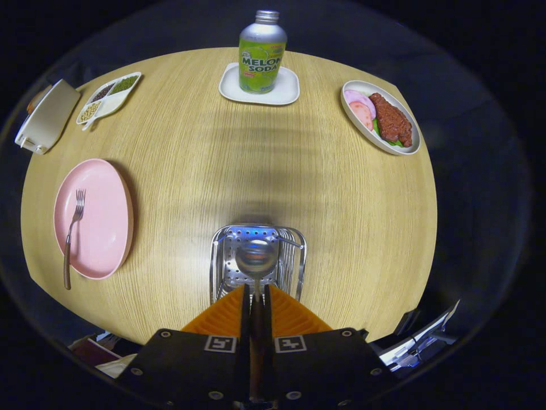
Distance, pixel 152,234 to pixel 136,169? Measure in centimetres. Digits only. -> 12
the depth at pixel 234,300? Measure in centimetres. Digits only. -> 11
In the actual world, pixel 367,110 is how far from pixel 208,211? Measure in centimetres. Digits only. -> 34
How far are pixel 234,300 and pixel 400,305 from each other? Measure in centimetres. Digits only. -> 36
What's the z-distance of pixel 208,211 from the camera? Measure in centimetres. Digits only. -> 23
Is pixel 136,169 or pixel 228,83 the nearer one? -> pixel 136,169
